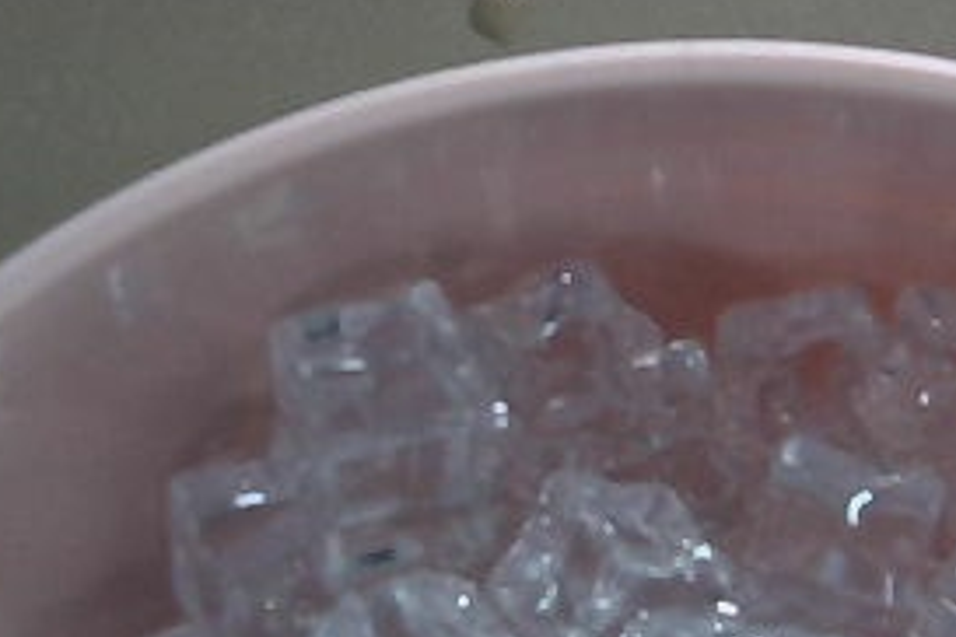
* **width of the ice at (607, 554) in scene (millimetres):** 24
